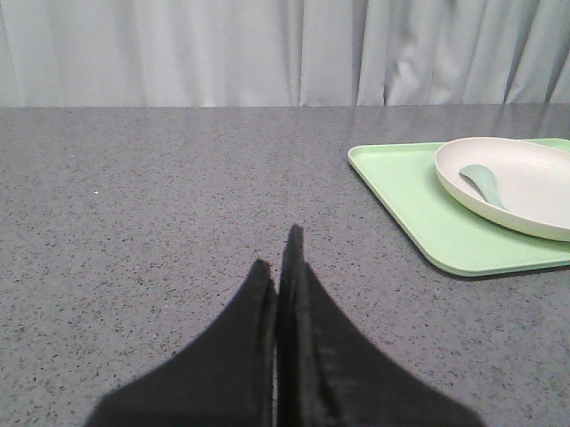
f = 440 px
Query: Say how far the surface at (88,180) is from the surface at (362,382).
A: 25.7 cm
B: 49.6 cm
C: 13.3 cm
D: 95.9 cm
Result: B
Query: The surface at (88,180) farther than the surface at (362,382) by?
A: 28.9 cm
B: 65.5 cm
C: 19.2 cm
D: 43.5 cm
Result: D
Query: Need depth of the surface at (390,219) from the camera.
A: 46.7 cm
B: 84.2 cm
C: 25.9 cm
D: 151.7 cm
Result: A
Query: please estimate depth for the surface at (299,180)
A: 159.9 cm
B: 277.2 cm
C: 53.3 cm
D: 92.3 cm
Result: C
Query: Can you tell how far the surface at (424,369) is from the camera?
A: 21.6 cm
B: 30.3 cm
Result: B
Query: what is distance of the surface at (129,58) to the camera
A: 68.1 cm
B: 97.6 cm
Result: A
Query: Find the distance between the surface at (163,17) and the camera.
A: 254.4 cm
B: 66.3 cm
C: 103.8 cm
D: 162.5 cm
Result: B
